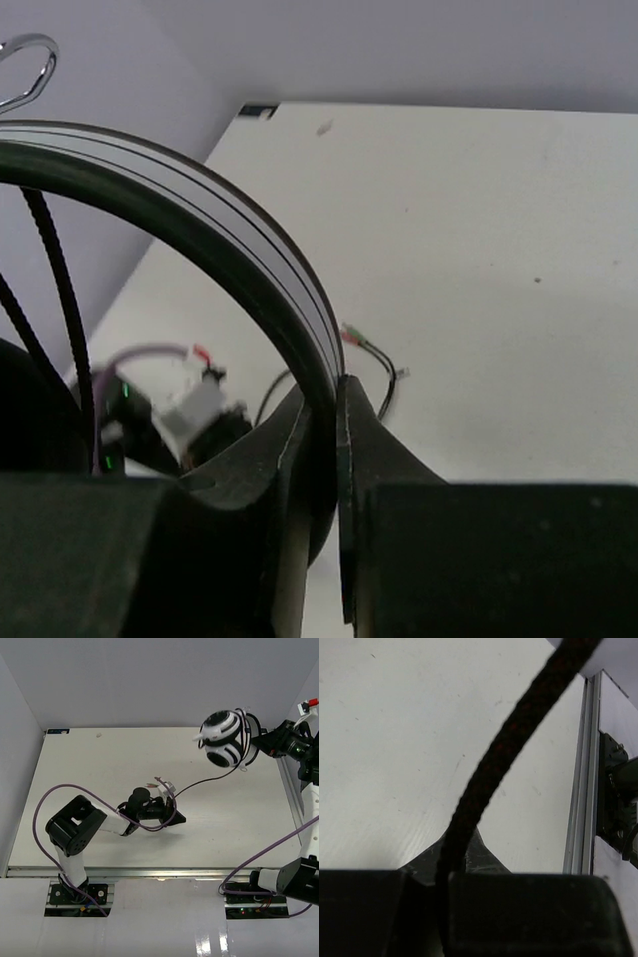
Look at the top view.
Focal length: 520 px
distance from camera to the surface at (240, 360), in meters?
About 0.717 m from the camera.

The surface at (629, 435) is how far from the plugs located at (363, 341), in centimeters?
approx 29.3 cm

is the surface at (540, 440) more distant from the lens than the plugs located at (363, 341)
No

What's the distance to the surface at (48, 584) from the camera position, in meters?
Close to 0.032 m.

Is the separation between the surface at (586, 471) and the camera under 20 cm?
No

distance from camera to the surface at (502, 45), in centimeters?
Depth: 57.8 cm.

